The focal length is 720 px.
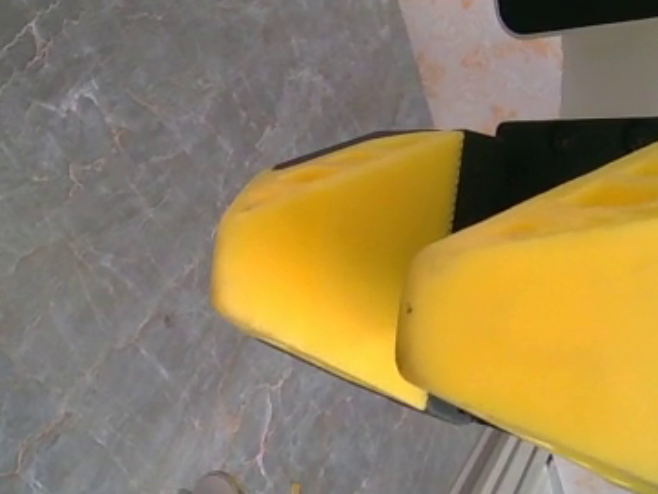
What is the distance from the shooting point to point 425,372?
8.0cm

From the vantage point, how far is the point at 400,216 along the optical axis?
0.446ft

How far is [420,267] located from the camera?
0.081 meters

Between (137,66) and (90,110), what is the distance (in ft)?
0.130

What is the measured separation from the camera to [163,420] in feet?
0.998

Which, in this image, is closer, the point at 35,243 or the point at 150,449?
the point at 35,243

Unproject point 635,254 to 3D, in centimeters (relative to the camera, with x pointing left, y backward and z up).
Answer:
(-3.2, -7.8, -0.1)

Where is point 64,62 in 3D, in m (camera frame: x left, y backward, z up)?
(0.109, -0.295, 0.076)

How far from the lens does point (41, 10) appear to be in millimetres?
290

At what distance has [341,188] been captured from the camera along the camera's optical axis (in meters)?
0.125

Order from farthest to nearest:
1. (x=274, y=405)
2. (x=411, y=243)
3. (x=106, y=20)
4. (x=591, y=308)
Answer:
(x=274, y=405), (x=106, y=20), (x=411, y=243), (x=591, y=308)

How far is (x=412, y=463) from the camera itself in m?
0.482

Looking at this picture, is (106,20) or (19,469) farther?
(106,20)

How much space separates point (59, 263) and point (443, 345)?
228 mm

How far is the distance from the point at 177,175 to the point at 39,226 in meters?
0.084

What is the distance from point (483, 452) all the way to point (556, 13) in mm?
490

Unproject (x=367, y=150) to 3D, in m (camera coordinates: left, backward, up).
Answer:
(-0.007, -0.143, 0.019)

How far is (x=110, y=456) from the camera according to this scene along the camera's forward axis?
0.909 feet

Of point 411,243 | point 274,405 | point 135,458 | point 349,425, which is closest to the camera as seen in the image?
point 411,243

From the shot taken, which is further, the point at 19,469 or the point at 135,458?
the point at 135,458

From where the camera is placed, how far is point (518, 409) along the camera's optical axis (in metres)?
0.079

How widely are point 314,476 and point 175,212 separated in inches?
6.53

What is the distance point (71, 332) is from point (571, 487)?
0.591 meters
